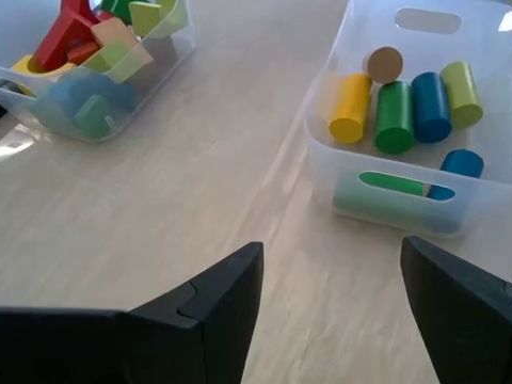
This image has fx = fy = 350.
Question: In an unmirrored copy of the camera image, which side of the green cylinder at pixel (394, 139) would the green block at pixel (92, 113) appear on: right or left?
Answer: left

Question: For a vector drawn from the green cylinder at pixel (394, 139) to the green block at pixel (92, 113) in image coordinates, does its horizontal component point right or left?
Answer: left

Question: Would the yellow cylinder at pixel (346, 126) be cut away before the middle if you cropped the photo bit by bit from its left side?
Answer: no

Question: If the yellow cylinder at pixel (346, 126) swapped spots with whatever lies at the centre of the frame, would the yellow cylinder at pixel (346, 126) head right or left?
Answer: left

